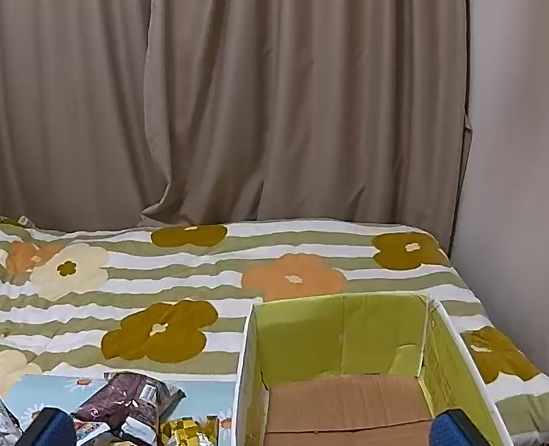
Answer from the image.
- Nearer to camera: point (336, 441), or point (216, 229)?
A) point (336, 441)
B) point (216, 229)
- A
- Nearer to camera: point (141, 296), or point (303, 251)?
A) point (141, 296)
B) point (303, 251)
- A
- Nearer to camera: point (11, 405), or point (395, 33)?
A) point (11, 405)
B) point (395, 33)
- A
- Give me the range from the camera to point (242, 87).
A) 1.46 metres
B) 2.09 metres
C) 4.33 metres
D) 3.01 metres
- A
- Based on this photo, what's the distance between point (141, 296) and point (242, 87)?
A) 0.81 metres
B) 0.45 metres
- A
